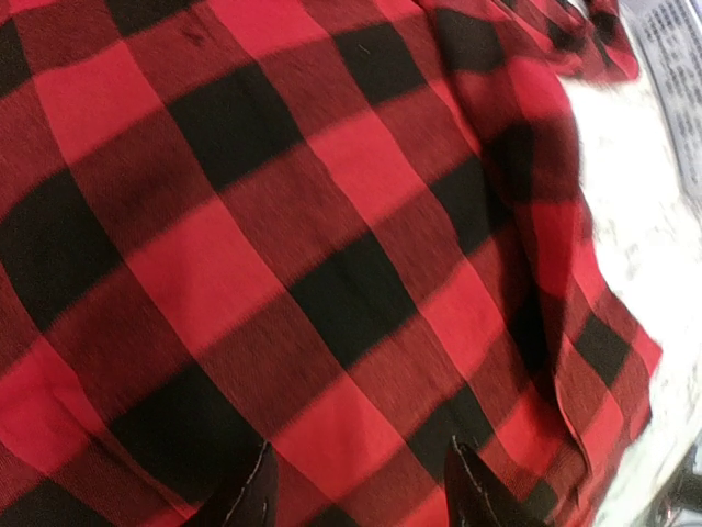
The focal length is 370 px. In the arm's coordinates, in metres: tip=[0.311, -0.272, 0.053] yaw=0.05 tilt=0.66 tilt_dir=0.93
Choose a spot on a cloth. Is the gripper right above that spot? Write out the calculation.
Cloth: at (296, 225)
Spot straight below the gripper: (315, 422)
Error right in the picture ≈ -0.004 m
Error up in the picture ≈ 0.072 m
Picture right, in the arm's axes = (cos(yaw), sin(yaw)) = (cos(0.05), sin(0.05)) = (0.999, 0.050)
Picture up, in the arm's axes = (-sin(yaw), cos(yaw)) = (-0.050, 0.999)
Move = error right · picture right + error up · picture up = -0.004 · (0.999, 0.050) + 0.072 · (-0.050, 0.999) = (-0.008, 0.072) m
Goal = tip + move = (0.311, -0.272) + (-0.008, 0.072) = (0.303, -0.200) m
Length of the move = √((-0.008)² + 0.072²) = 0.072 m
Lined up (within 0.02 m)? 0.072 ≥ 0.02, so no
